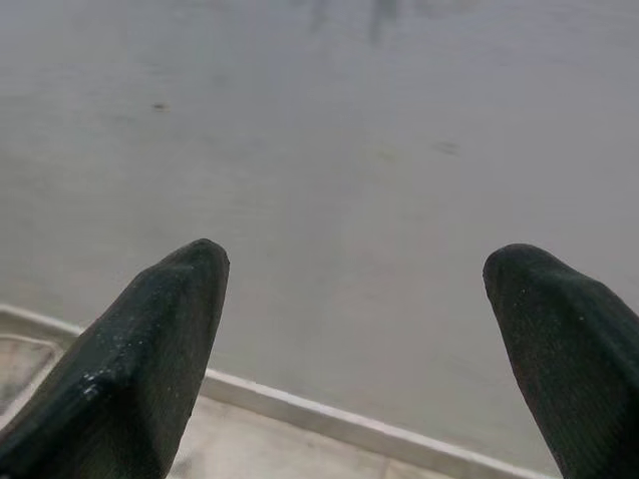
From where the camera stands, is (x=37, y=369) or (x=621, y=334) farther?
(x=37, y=369)

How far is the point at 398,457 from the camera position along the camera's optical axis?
2.811 ft

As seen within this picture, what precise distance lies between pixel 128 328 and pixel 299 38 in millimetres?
486

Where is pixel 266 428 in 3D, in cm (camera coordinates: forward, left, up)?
(88.3, 11.6, -41.1)

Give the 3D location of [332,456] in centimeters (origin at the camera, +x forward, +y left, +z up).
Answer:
(85.4, -2.7, -45.7)

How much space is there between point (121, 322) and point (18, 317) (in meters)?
1.150

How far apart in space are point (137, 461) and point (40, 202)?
3.025 ft

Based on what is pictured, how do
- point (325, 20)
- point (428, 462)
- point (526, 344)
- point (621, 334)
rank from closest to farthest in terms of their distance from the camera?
point (621, 334) → point (526, 344) → point (325, 20) → point (428, 462)

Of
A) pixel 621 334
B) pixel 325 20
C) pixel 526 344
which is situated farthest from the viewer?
pixel 325 20

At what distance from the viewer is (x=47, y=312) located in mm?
935

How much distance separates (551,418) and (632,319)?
23mm

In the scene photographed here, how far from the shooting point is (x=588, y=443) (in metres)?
0.065

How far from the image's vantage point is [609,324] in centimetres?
6.4

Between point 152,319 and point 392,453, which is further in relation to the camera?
point 392,453

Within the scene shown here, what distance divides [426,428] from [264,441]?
34.0 centimetres

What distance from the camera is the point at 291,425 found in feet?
2.934

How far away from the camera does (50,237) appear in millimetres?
827

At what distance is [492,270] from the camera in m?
0.099

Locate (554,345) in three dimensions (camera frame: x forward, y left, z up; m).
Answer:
(0.073, -0.042, -0.019)

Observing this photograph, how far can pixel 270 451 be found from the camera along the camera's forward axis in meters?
0.848

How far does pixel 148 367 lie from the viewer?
6.0 cm

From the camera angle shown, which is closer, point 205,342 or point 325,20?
point 205,342

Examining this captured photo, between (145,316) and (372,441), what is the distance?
2.956ft
